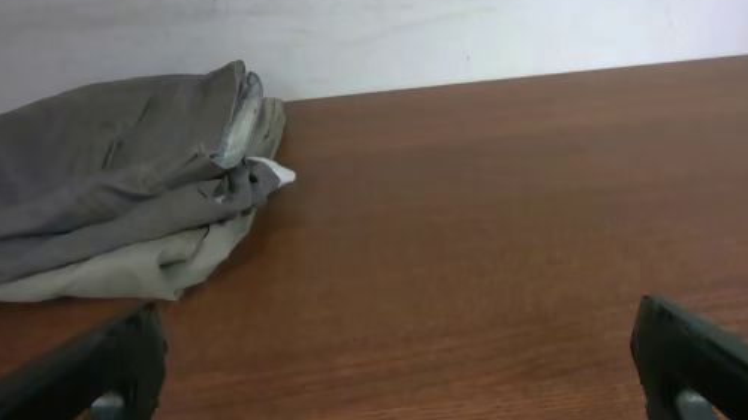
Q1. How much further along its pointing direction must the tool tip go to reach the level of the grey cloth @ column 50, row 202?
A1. roughly 220 millimetres

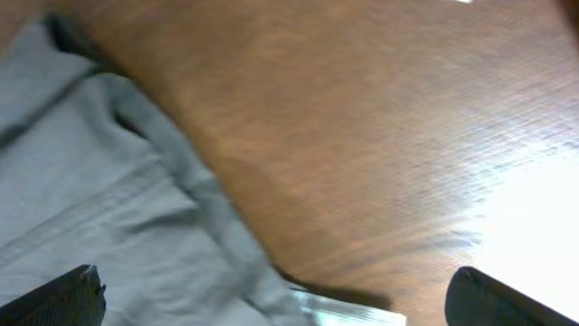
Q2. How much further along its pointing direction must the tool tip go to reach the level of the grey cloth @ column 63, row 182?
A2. roughly 113 millimetres

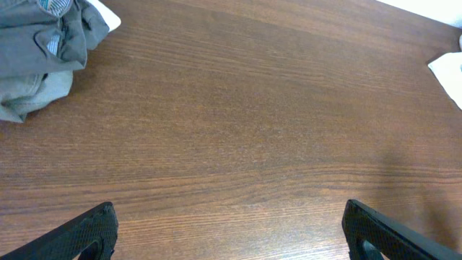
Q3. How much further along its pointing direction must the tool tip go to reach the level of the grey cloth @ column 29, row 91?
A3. roughly 122 millimetres

